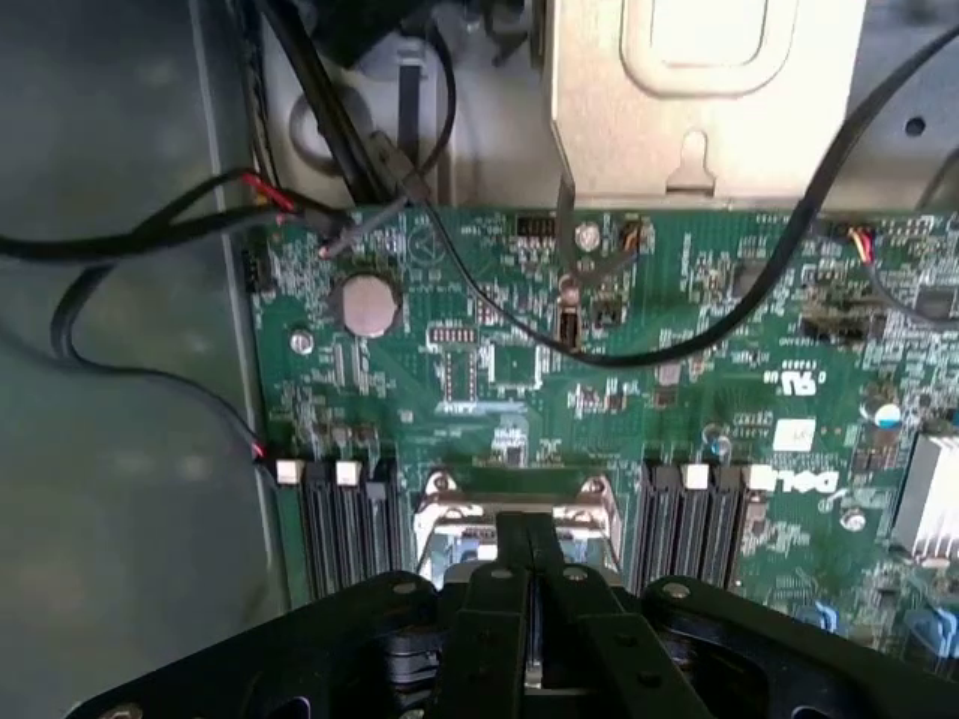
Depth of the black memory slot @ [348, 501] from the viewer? roughly 0.219 m
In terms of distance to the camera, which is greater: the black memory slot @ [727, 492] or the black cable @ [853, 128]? the black memory slot
